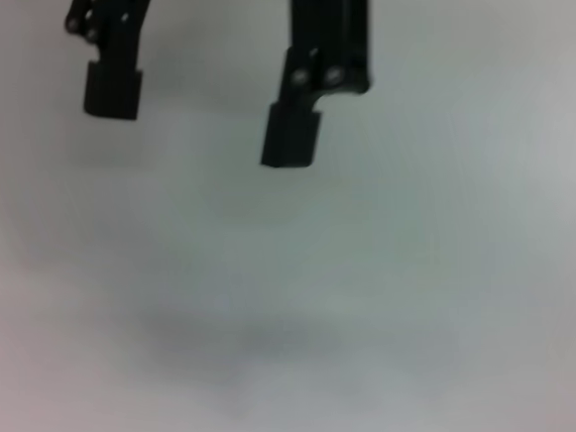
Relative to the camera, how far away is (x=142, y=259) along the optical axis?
0.262 meters

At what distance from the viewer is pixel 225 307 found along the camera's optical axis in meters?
0.258

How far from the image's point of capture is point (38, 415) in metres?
0.239

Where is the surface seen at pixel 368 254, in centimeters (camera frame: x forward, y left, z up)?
(26.9, -3.5, -1.7)

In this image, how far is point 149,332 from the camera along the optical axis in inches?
9.93

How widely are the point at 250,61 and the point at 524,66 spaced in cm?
13.3

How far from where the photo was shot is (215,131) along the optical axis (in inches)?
11.19

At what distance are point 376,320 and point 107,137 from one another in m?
0.145

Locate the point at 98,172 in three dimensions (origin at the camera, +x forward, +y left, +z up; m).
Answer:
(0.274, 0.084, 0.020)

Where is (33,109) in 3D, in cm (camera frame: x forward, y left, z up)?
(28.2, 11.6, 4.9)

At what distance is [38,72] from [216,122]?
86 mm

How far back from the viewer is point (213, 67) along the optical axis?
0.296 meters

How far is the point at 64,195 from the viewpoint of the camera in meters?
0.270

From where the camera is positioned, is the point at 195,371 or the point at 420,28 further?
the point at 420,28

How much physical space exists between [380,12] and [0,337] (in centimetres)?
23.0

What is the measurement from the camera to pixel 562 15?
31.7cm

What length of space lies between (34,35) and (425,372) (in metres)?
0.236

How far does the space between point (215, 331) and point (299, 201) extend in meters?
0.068

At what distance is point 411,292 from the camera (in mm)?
264

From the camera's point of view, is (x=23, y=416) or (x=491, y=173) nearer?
(x=23, y=416)
